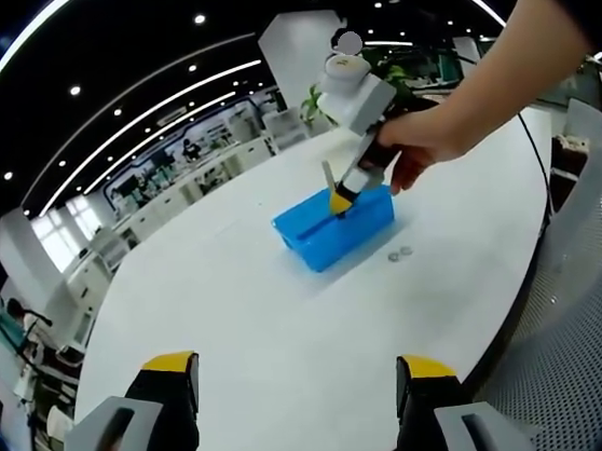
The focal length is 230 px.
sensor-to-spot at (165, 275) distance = 502 mm
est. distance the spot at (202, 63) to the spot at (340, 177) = 4397 mm
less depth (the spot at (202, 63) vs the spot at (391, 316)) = The spot at (391, 316)
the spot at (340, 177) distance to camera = 573 mm
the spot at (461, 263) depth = 221 mm
